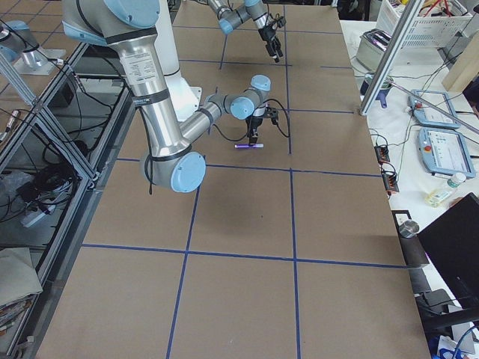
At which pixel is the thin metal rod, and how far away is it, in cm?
(466, 126), 150.4 cm
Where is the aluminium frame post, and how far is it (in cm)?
(395, 51), 113.6 cm
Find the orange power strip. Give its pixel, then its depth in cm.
(382, 153), 137.9 cm
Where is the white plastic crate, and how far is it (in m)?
(435, 23), 1.844 m
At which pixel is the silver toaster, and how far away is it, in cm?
(373, 44), 174.8 cm
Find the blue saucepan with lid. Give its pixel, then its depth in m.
(388, 82), 1.630 m
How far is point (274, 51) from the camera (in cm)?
134.7
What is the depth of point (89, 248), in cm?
103.1
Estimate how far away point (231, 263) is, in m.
1.001
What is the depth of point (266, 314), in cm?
90.6
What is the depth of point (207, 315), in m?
0.904
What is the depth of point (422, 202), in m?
1.264
